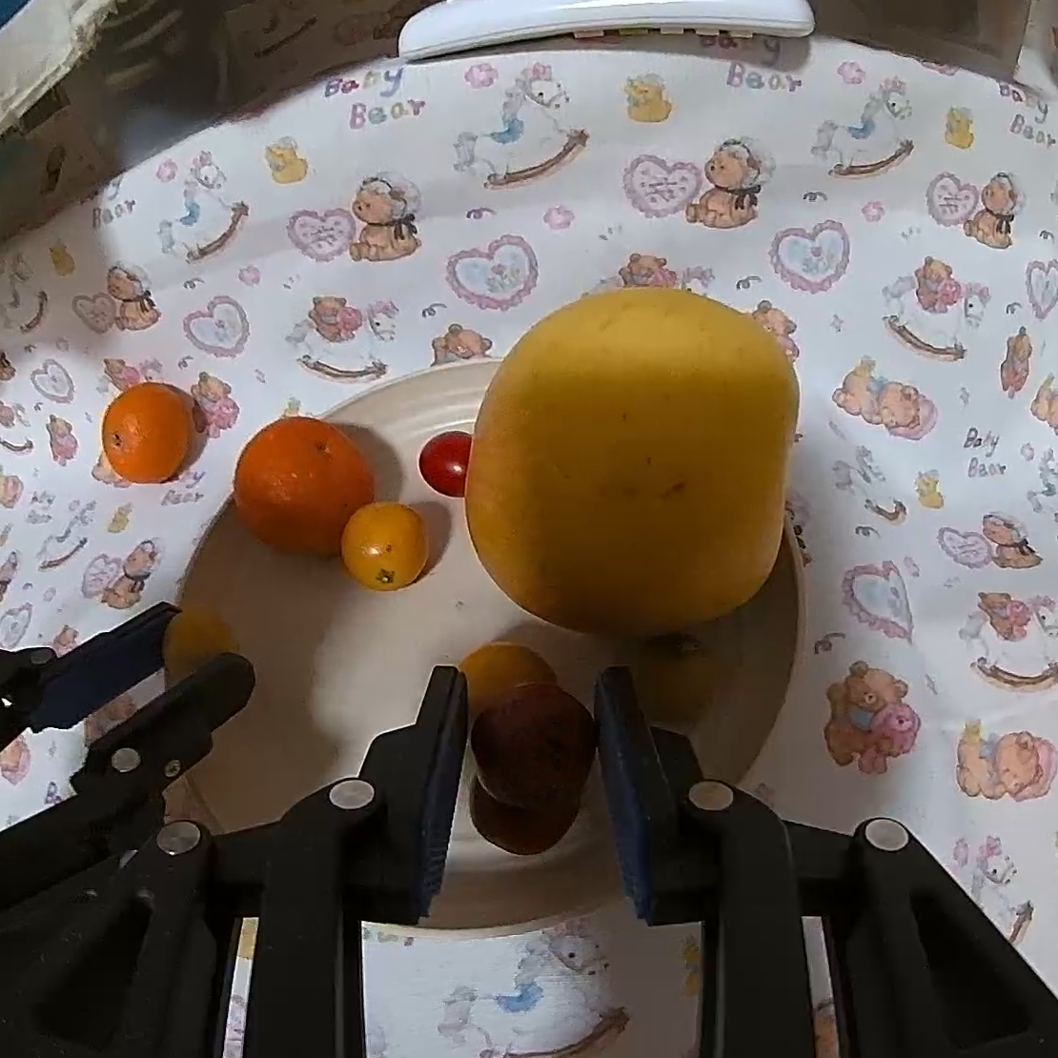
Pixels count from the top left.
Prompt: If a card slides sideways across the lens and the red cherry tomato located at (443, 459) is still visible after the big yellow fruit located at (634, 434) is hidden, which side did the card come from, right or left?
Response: right

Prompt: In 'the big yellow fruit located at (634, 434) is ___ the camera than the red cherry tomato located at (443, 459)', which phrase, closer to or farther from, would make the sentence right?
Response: closer to

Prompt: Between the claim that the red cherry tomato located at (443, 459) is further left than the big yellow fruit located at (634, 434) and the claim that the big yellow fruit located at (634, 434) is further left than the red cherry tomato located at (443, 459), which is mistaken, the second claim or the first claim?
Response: the second claim

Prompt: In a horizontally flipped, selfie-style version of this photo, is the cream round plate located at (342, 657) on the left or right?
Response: right

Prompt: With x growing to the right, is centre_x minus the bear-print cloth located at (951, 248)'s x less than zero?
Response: yes

